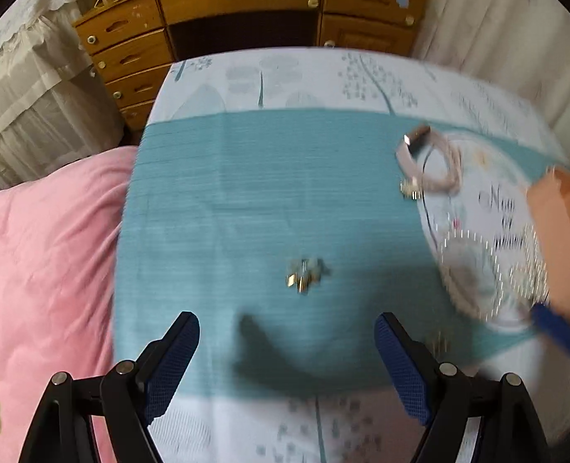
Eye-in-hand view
<question>Which lies at a shorter distance from the camera: the spot at pixel <329, 75> or the spot at pixel <412, 151>?
(a) the spot at pixel <412, 151> (b) the spot at pixel <329, 75></question>
<answer>(a)</answer>
<question>What's the distance to the spot at pixel <355, 205> from the camera position?
(a) 18 cm (b) 36 cm</question>
<answer>(a)</answer>
<question>is the spot at pixel <268, 395> further away than 10 cm from cam
(a) Yes (b) No</question>
<answer>(a)</answer>
<question>What's the depth of the spot at pixel <187, 355> in this frame?
(a) 10 cm (b) 6 cm</question>
<answer>(a)</answer>
<question>Work out how far the spot at pixel <412, 429> is from the camera's viewpoint.
(a) 6 cm (b) 3 cm (c) 12 cm</question>
<answer>(c)</answer>
<question>For this image, determine the depth of the spot at pixel <397, 225>.
(a) 17 cm (b) 29 cm (c) 49 cm</question>
<answer>(a)</answer>
<question>Estimate the true distance between the spot at pixel <412, 151> and the spot at pixel <397, 225>.
(a) 5 cm (b) 8 cm</question>
<answer>(b)</answer>
